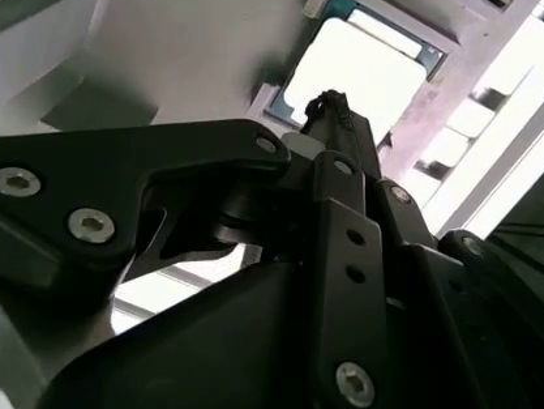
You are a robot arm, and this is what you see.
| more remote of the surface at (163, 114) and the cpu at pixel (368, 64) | The surface at (163, 114) |
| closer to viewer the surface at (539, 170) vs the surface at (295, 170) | The surface at (295, 170) |
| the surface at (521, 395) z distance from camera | 7.6 cm |
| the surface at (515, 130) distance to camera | 21.5 cm |
